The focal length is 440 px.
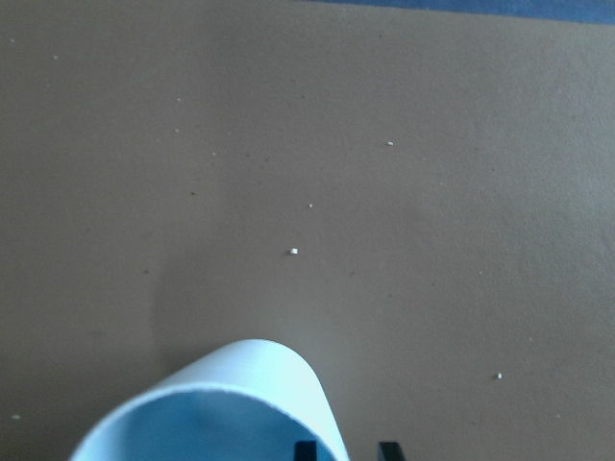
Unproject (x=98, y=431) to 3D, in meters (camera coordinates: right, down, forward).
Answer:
(-0.053, 0.051, 0.111)

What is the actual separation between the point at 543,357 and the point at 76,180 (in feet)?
0.69

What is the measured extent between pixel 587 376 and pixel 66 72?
0.25m

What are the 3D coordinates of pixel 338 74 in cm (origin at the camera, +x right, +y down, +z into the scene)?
(1.3, -6.5, 18.6)

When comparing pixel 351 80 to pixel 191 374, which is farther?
pixel 351 80

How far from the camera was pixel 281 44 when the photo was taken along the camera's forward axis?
0.611ft

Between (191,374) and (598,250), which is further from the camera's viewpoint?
(598,250)

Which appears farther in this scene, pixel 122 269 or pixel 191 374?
pixel 122 269

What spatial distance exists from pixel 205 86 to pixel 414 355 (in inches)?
5.65

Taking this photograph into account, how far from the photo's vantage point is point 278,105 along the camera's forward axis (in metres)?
0.19

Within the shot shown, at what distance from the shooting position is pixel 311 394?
0.15 m

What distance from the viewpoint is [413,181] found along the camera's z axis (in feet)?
0.61

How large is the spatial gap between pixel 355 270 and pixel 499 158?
0.249 feet

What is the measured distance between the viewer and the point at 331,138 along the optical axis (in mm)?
186

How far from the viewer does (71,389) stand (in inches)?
7.48

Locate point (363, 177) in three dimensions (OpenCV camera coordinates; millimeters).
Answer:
(23, -22, 186)

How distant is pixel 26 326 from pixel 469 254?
19.1 cm

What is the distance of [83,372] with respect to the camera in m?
0.19

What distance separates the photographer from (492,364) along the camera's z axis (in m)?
0.19

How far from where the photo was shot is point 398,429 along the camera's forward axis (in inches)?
7.36

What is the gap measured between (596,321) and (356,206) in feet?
0.36
